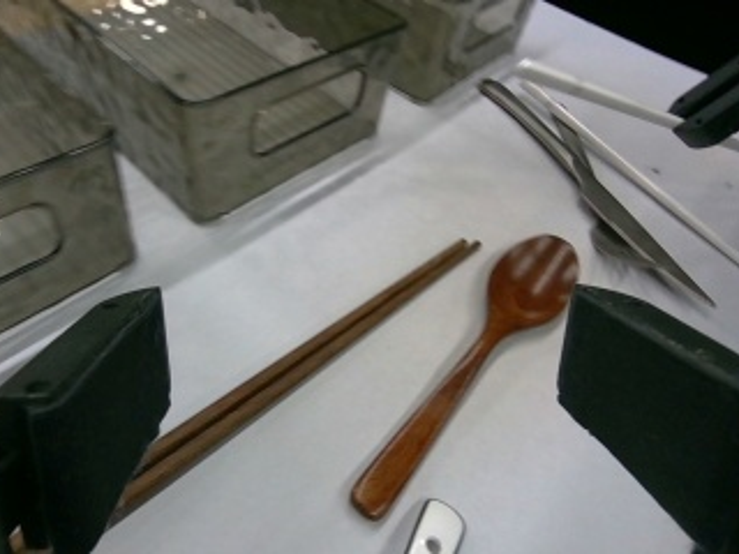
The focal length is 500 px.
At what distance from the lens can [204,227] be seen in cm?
26.7

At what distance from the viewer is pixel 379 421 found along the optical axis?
21.9cm

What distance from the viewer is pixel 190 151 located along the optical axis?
229 mm

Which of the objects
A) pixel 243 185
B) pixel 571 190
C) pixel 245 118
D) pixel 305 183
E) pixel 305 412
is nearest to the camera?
pixel 305 412

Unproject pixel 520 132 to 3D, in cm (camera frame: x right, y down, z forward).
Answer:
(11.0, -10.6, 38.0)

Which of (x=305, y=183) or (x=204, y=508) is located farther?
(x=305, y=183)

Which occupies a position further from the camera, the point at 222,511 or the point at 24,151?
the point at 24,151

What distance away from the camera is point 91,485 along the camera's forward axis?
0.217 ft

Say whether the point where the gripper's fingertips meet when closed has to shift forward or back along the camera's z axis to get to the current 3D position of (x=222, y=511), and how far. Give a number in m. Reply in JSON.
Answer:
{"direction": "forward", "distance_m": 0.070}

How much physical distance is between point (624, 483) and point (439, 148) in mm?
226

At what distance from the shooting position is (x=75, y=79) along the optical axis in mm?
281

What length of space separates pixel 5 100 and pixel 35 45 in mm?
48

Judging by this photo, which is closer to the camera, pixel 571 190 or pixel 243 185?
pixel 243 185

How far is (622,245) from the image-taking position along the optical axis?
12.35 inches

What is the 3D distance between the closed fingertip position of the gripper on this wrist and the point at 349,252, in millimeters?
164

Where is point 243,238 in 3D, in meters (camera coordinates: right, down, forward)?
(-0.069, -0.021, 0.268)

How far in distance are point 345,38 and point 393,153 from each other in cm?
8.1

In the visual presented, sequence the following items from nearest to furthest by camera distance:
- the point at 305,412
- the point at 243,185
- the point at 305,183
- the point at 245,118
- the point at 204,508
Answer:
1. the point at 204,508
2. the point at 305,412
3. the point at 245,118
4. the point at 243,185
5. the point at 305,183

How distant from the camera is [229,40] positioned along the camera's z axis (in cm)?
38.7

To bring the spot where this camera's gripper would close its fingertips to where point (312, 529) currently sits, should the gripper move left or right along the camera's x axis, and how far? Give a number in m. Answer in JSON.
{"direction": "left", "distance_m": 0.021}

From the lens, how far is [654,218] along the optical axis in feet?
1.135

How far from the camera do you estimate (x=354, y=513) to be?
19.3 centimetres

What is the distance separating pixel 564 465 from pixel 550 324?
0.075 meters

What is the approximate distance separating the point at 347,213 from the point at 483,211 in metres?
0.087

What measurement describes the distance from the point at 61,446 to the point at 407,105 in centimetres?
35.7

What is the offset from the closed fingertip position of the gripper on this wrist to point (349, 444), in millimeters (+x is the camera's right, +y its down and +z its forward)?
(-8, 63, 96)

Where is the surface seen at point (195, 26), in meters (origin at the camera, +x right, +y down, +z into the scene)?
(-0.141, -0.202, 0.391)
